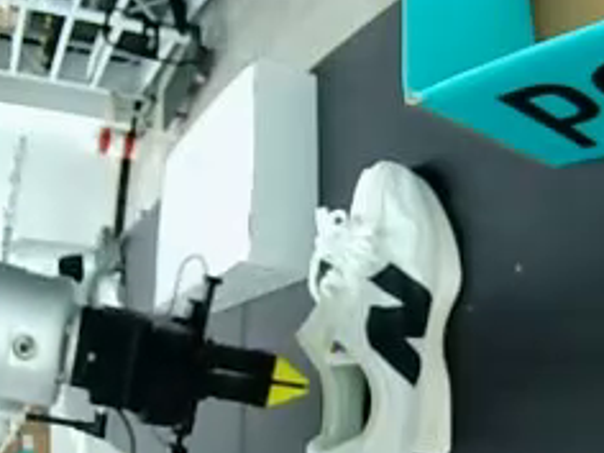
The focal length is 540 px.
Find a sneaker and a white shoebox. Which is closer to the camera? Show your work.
Sneaker: pixel (385, 280), depth: about 47.1 cm
White shoebox: pixel (241, 175), depth: about 66.2 cm
Depths: 47.1 < 66.2
Closer to the camera: sneaker
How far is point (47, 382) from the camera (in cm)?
32.3
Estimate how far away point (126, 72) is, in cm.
466.5
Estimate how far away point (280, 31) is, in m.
2.690
